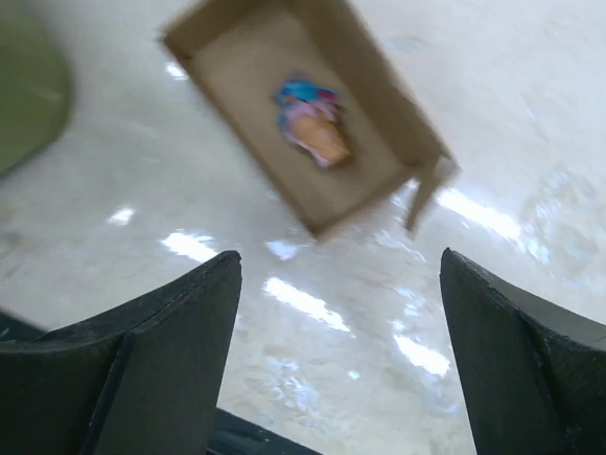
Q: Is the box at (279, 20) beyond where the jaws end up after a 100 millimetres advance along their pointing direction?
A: yep
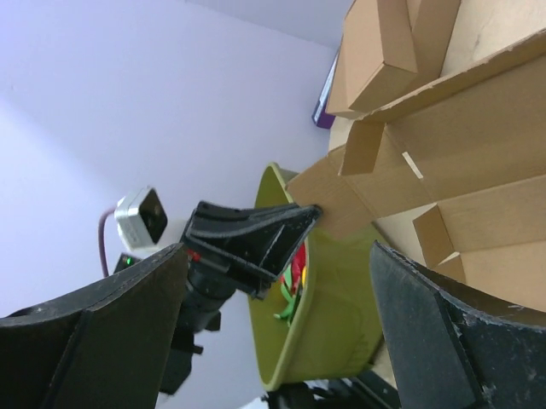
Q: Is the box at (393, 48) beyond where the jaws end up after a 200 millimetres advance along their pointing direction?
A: yep
